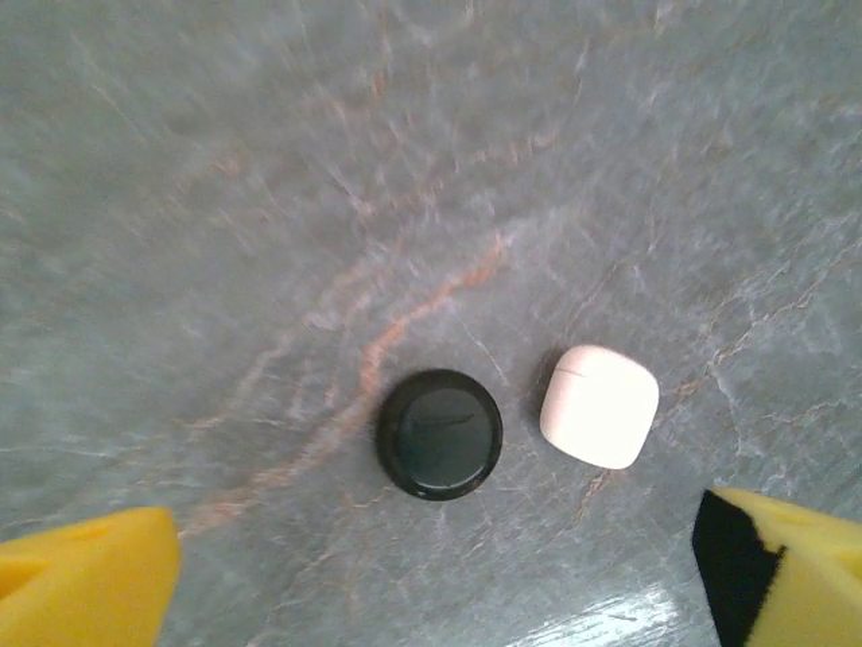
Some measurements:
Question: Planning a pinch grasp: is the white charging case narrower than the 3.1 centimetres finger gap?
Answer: no

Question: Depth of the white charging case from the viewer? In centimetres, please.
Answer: 20.8 centimetres

